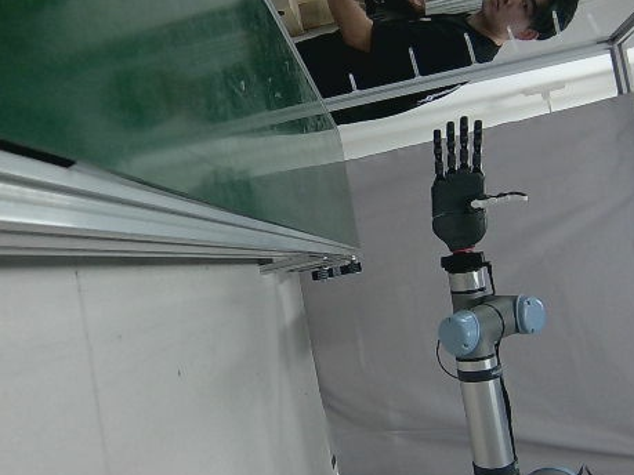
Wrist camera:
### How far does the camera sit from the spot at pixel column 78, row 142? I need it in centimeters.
21.5 centimeters

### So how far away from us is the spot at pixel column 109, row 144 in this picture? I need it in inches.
9.4 inches

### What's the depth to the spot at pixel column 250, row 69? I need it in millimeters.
556 millimeters

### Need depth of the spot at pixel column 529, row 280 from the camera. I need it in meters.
1.661 meters

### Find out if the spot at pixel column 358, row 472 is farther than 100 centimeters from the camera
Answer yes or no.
Yes

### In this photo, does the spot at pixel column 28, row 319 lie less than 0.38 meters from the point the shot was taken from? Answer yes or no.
No

